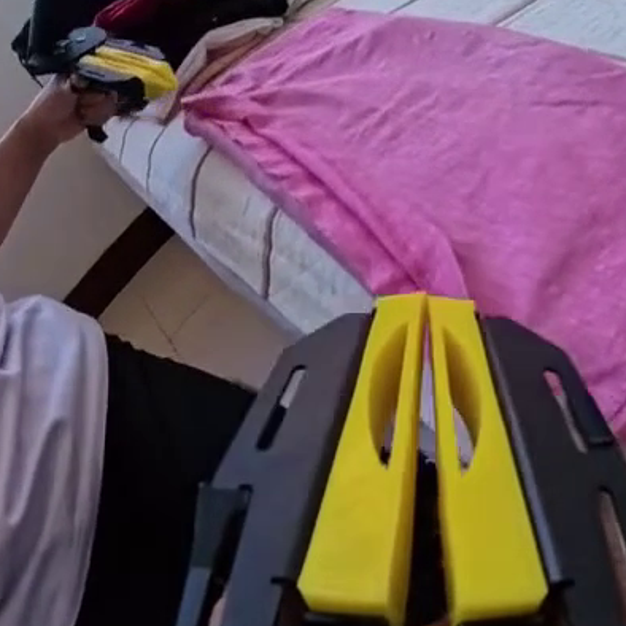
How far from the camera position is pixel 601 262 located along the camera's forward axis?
0.192 m

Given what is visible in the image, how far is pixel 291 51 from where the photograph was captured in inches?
19.32

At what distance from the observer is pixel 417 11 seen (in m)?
0.488

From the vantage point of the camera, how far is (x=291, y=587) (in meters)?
0.061

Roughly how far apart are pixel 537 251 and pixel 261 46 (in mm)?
584

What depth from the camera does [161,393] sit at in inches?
14.42

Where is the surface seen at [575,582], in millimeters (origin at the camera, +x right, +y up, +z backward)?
(36, -39, -49)

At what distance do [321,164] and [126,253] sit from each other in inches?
55.78

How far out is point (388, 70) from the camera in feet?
1.296

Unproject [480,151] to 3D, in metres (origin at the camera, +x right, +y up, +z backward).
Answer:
(0.107, 0.112, -0.277)

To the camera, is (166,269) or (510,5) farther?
(166,269)

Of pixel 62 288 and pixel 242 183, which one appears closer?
pixel 242 183

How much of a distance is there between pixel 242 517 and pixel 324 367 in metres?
0.036

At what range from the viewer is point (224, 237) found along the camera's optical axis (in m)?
0.458

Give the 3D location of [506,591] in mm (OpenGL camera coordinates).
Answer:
(26, -40, -52)

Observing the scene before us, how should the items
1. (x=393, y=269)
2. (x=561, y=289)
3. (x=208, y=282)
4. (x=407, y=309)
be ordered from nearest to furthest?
1. (x=407, y=309)
2. (x=561, y=289)
3. (x=393, y=269)
4. (x=208, y=282)

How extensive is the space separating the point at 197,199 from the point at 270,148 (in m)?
0.136

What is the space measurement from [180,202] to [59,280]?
3.967 feet

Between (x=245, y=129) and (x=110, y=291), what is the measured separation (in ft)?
4.430

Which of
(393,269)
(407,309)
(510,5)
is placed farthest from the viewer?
(510,5)

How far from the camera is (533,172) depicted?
0.244 m

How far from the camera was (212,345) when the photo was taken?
3.912 feet

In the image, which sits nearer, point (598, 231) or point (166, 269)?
point (598, 231)
